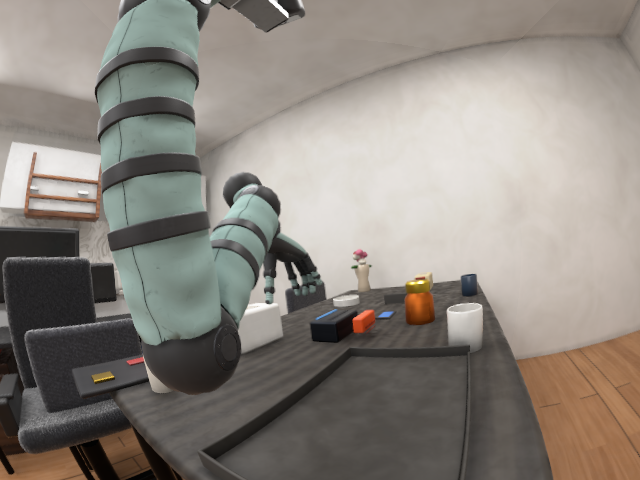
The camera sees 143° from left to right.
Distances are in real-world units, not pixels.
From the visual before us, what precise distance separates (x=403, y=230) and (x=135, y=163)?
2.043 meters

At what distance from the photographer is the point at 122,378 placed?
1.420ft

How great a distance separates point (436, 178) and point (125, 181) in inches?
82.26

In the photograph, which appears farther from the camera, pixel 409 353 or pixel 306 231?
pixel 306 231

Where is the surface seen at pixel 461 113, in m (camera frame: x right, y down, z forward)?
(1.185, -1.060, 1.743)

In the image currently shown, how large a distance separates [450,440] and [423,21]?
96.09 inches

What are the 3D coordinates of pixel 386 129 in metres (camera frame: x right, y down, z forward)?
(0.592, -0.983, 2.088)

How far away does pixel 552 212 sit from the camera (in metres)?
1.382

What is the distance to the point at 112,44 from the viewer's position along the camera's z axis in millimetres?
125

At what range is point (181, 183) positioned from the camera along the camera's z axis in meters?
0.173

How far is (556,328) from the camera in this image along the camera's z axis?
1318 mm

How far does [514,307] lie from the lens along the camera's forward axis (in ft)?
5.023

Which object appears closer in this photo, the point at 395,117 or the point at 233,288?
the point at 233,288

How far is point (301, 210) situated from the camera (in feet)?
8.296

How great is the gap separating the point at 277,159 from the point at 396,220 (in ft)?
4.828

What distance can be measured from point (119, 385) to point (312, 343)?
0.581 meters

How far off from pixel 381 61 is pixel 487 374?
8.310 feet

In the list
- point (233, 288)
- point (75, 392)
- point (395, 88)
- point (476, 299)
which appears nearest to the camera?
point (233, 288)

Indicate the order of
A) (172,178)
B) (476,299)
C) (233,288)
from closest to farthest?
(172,178) < (233,288) < (476,299)

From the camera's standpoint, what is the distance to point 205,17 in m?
0.195

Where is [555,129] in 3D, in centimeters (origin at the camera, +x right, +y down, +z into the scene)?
(191.1, -89.7, 131.5)

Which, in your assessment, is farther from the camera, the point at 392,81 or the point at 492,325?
the point at 392,81

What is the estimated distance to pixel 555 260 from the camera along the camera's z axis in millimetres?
1366
